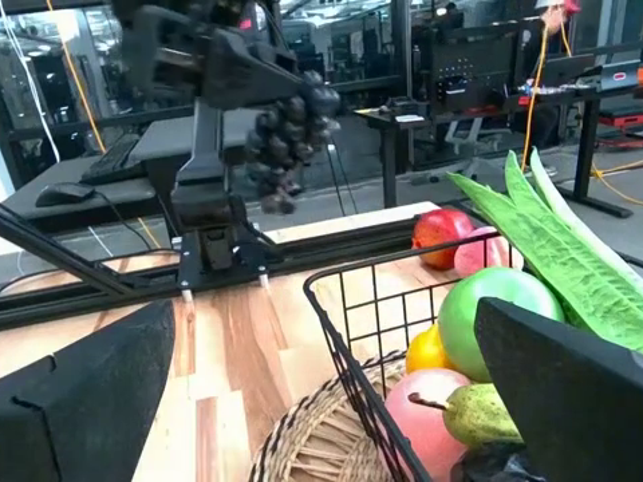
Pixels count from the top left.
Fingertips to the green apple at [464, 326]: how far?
Around 19.4cm.
